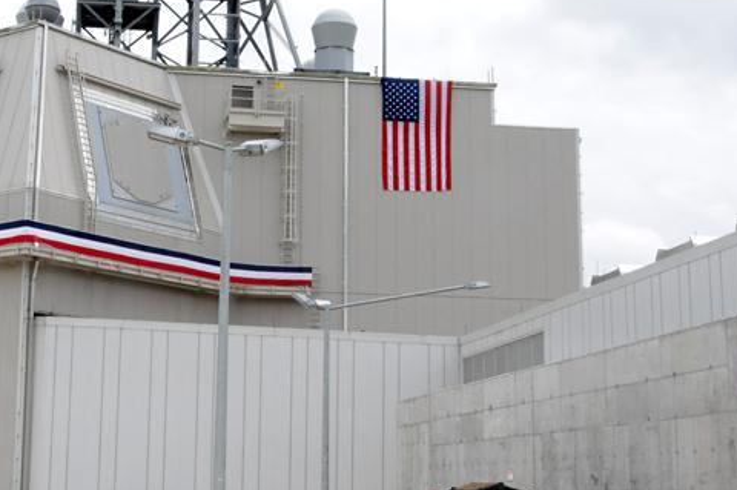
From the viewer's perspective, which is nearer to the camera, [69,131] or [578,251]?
[69,131]

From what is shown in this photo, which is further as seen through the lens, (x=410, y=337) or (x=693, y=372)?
(x=410, y=337)

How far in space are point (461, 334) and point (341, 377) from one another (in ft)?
25.1

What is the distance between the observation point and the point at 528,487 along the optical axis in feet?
110

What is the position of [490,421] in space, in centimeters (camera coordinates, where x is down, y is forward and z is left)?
(437, 3646, -301)

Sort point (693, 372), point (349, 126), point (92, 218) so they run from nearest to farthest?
point (693, 372)
point (92, 218)
point (349, 126)

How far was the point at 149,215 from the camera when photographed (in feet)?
158

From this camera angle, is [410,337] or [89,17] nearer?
[410,337]

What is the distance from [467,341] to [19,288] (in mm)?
14748

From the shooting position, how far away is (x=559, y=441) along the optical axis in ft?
105

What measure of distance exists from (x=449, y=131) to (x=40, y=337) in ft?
61.2

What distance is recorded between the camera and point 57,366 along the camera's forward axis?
43.8 metres

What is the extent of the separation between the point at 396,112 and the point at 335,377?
12.1 metres

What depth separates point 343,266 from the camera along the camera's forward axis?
174 ft

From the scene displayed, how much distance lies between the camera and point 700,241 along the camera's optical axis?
3405 centimetres

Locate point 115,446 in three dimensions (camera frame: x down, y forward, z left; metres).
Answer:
(6.17, 44.28, 7.74)

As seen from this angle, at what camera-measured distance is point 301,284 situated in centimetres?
5136

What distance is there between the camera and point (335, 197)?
53.4 meters

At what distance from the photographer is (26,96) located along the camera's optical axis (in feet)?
153

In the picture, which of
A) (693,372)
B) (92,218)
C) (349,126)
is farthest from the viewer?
(349,126)

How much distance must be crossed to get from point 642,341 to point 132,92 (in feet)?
89.4

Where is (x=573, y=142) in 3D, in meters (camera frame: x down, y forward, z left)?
(-4.00, 56.51, -7.91)

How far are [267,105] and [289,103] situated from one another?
2.63ft
